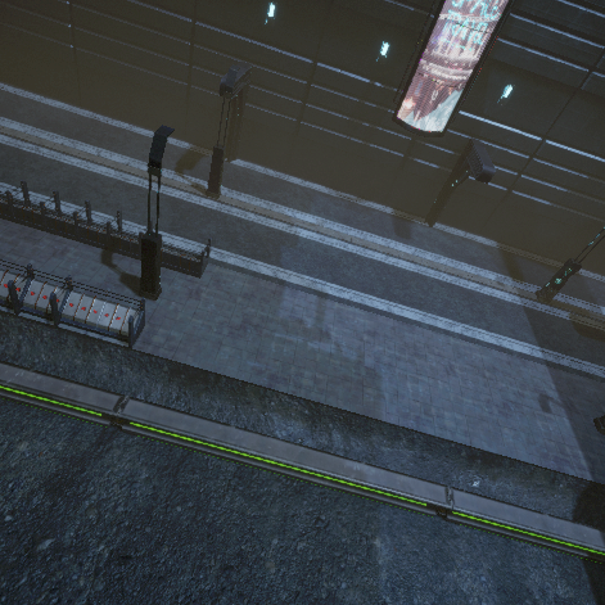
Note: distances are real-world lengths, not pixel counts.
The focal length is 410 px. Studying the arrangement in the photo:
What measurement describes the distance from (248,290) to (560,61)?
17235 millimetres

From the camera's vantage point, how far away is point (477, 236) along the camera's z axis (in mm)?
24583

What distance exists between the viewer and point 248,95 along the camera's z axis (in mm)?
21110

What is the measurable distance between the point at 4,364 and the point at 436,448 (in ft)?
43.7

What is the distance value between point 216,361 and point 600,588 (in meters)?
13.4

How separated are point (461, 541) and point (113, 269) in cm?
1441

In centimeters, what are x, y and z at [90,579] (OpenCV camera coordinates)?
(-482, 630, 919)

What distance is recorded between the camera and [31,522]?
379 inches

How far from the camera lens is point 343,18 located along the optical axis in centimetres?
1868

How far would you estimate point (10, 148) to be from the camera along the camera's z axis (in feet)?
59.8

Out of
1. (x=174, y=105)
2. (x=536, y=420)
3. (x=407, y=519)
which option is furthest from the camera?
(x=174, y=105)

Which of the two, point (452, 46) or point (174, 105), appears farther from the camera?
point (174, 105)

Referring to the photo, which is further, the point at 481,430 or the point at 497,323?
the point at 497,323

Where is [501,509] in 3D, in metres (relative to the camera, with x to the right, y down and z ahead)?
(6.00, 6.26, 12.58)

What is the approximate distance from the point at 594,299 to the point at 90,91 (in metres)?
29.8

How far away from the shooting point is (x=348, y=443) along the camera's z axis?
13.2m

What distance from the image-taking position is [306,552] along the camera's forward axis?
10.9m

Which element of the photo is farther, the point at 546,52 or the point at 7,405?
the point at 546,52

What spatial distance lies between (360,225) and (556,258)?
510 inches

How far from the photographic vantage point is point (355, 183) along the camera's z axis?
23.7 metres

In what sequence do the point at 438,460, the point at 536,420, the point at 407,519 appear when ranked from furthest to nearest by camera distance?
the point at 536,420 > the point at 438,460 > the point at 407,519

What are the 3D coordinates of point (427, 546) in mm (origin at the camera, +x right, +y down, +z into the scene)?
(3560, 7006, 11877)

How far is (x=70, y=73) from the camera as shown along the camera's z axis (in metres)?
21.7
